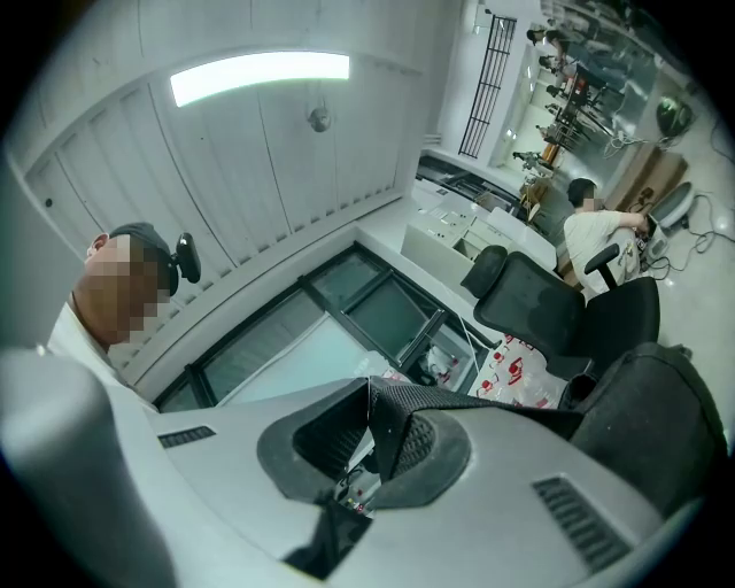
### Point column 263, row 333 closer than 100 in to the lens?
yes

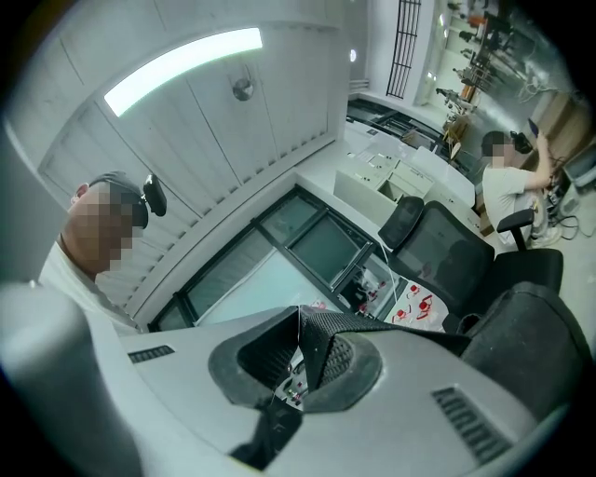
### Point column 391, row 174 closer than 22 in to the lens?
no

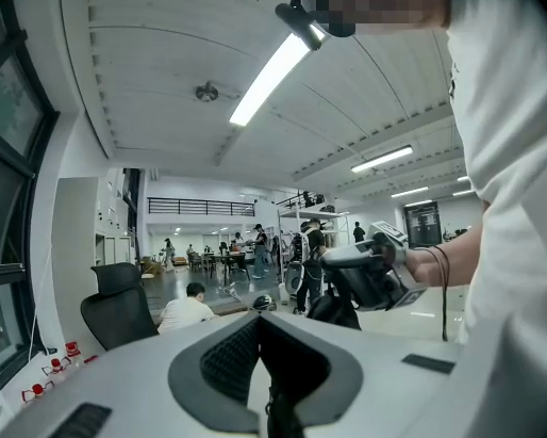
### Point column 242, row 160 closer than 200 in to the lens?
yes

